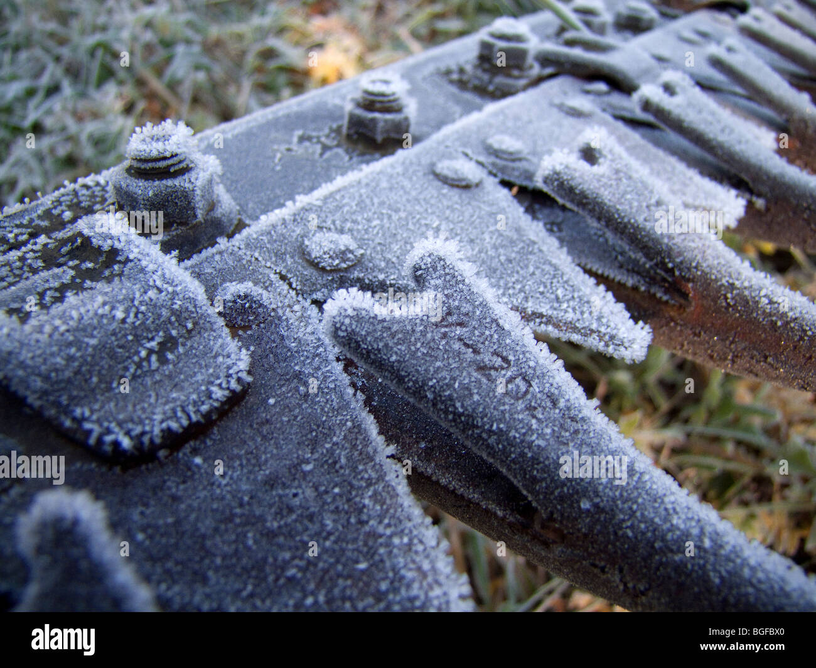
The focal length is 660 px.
A string stretched from the frost-covered bolt @ (173, 187) to the bolt head @ (506, 45) would measure 13.1 centimetres.
The true width of the bolt head @ (506, 45) is 1.8 centimetres.
The frost-covered bolt @ (173, 187) is roughly 2.2 centimetres across.
When the bolt head @ (506, 45) and the frost-covered bolt @ (173, 187) are compared by distance to the camera, the closer is the frost-covered bolt.
